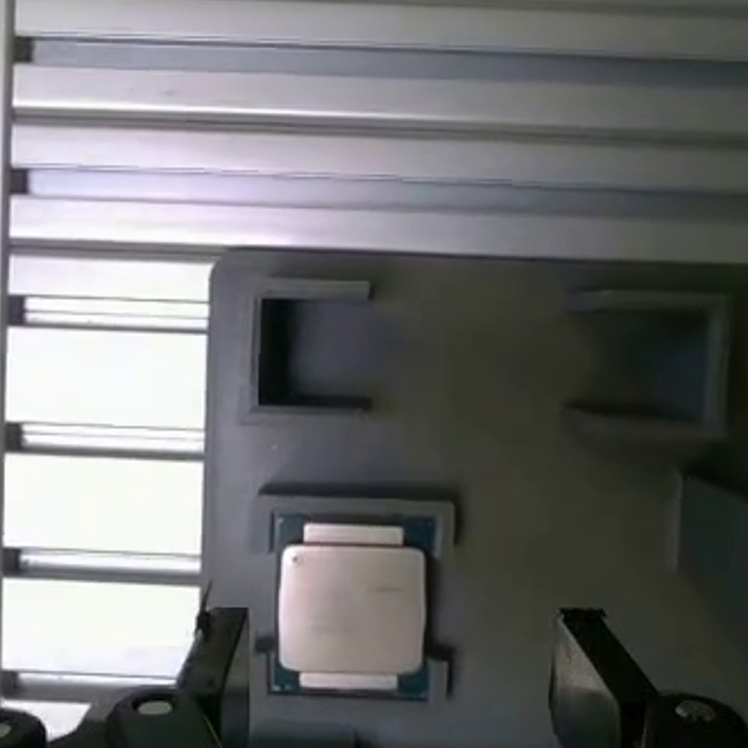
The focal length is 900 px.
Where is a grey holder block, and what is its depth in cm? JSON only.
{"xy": [660, 343], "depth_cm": 26.6}
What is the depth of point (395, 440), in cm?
27.0
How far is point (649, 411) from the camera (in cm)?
26.8
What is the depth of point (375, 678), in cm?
26.2
